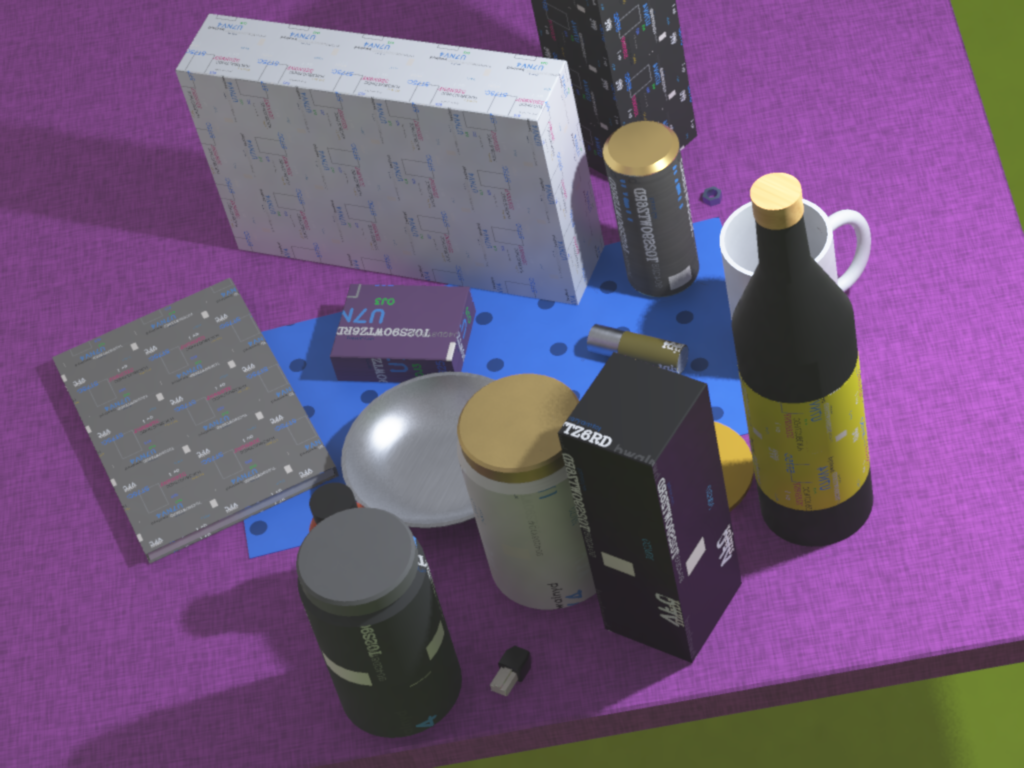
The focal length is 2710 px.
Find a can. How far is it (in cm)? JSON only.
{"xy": [652, 208], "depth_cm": 188.7}
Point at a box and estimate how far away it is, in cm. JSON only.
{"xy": [396, 155], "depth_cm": 191.0}
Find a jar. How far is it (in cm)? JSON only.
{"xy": [524, 490], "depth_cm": 170.0}
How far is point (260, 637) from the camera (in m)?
1.826
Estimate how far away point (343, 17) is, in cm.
221.9
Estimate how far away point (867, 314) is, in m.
1.921
